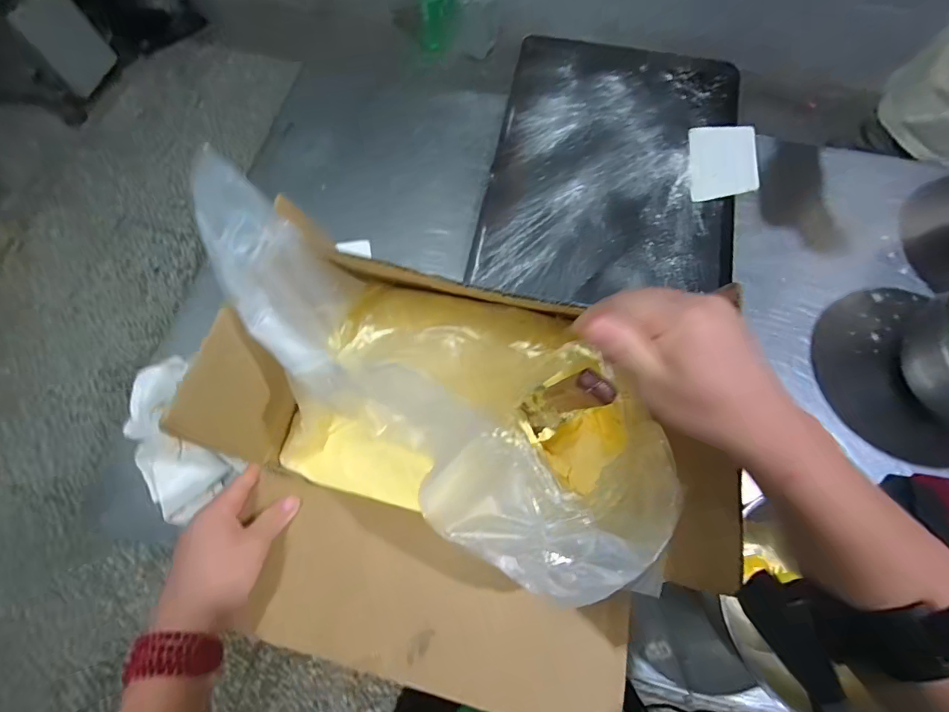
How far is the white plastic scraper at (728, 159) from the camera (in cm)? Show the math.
Opposite edges: (722, 126), (722, 198)
Real size ≈ 11.9 cm
Size in pixels = 198 - 126 = 72 px
Focal length ≈ 430 px
Distance from the camera = focal length * real size / size in pixels = 430 * 11.9 / 72 = 71.1 cm
